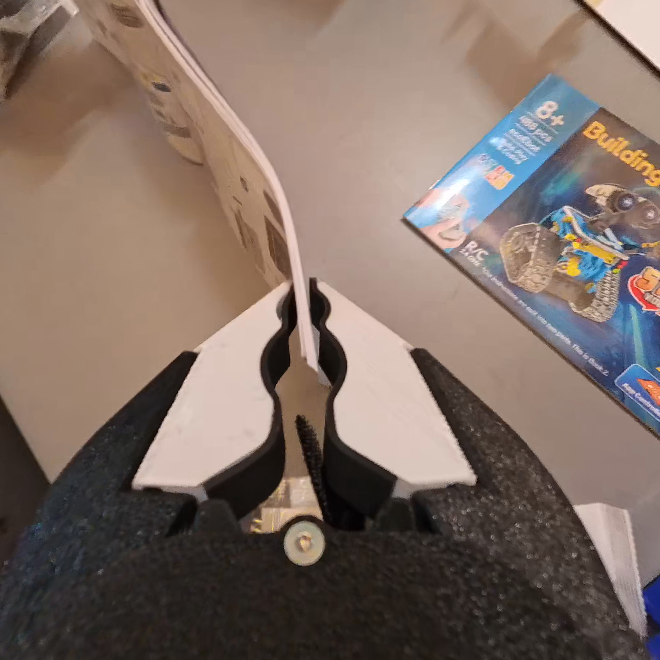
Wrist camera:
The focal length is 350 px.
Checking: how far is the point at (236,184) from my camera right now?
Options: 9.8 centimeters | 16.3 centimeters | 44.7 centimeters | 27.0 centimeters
16.3 centimeters
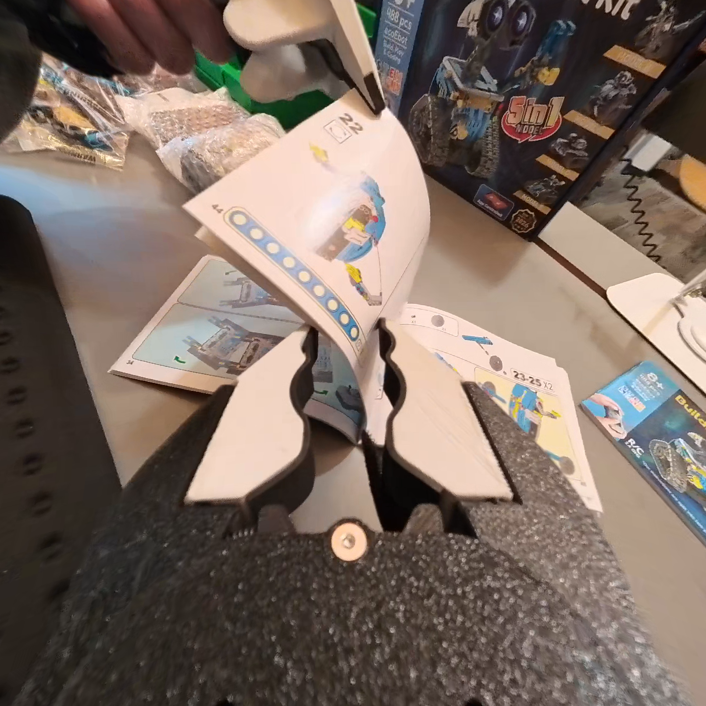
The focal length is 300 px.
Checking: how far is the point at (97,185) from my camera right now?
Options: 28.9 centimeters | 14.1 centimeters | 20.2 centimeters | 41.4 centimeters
28.9 centimeters
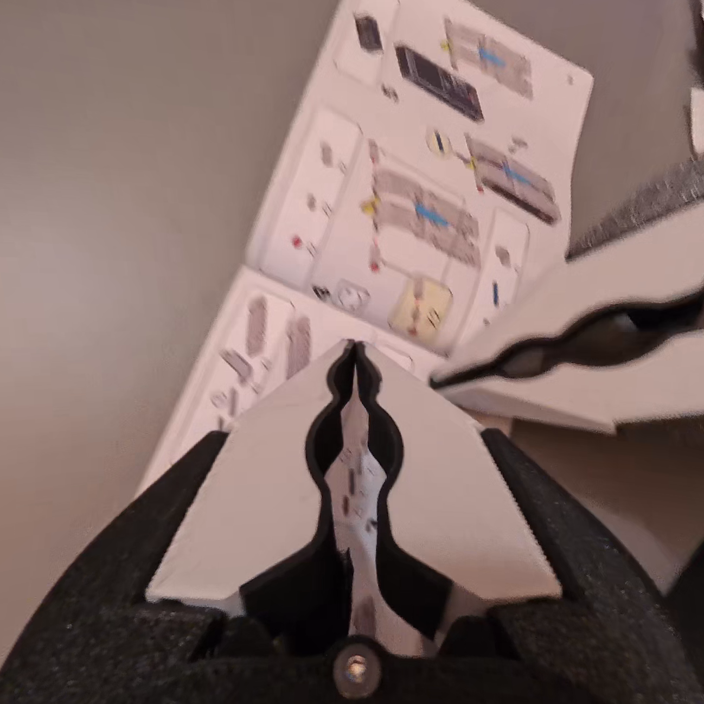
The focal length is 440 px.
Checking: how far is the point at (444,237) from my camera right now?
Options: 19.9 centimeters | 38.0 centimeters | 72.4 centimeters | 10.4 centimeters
19.9 centimeters
